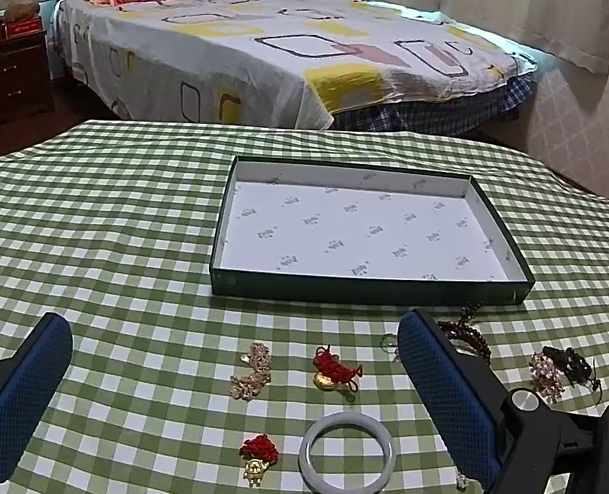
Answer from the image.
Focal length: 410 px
In this photo, of the spot at (161, 128) and the spot at (168, 473), the more distant one is the spot at (161, 128).
Straight-line distance, the spot at (457, 56) to the spot at (300, 213): 113.7 centimeters.
Seen from the camera, of the spot at (163, 393) and the spot at (300, 213) the further one is the spot at (300, 213).
From the camera's viewpoint, the closer of the spot at (497, 357) and the spot at (457, 56) is the spot at (497, 357).
The estimated distance from the spot at (163, 393) to the spot at (314, 24) is 125.4 centimeters.
The estimated depth of the spot at (314, 24) from the camera is 119.7 centimeters.
